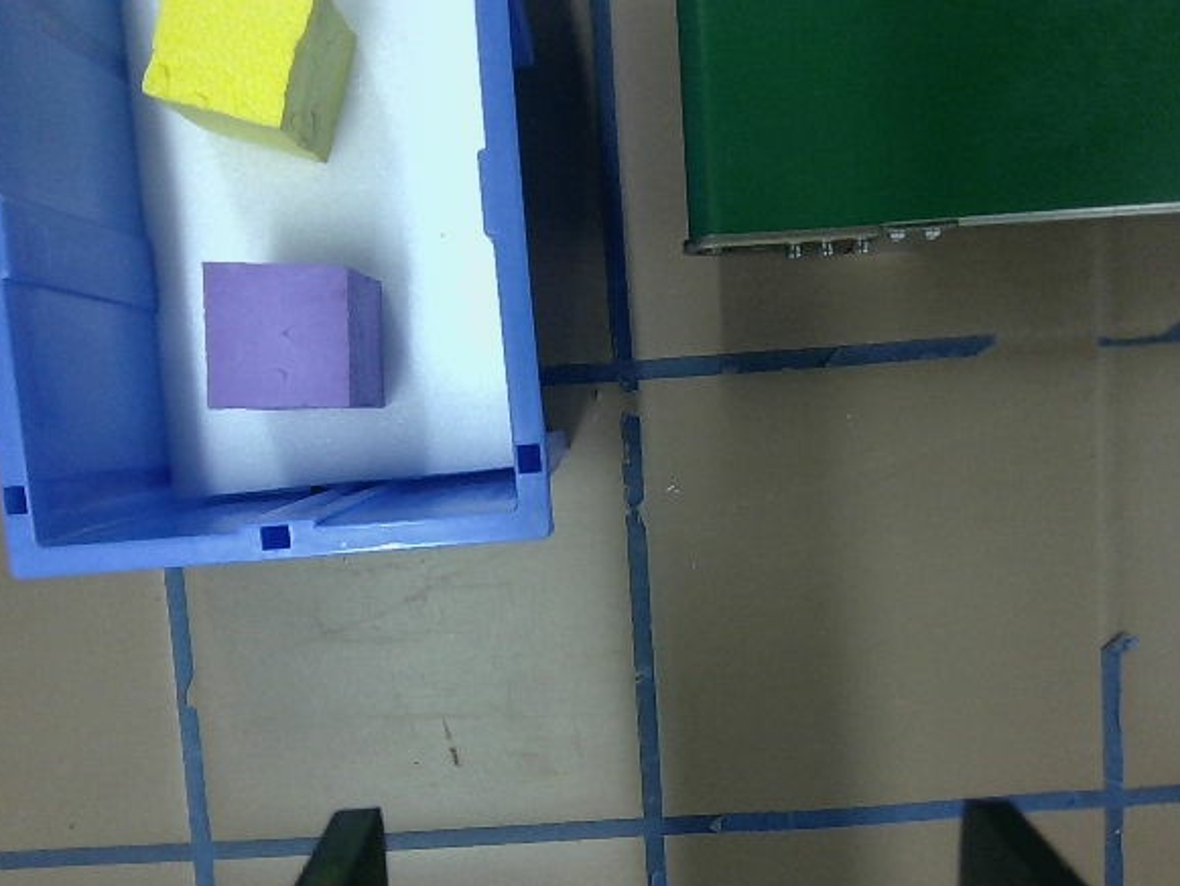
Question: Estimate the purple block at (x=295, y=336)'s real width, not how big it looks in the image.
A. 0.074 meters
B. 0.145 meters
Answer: A. 0.074 meters

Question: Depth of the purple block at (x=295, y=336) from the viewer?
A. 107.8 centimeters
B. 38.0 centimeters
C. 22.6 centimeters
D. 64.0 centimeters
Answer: B. 38.0 centimeters

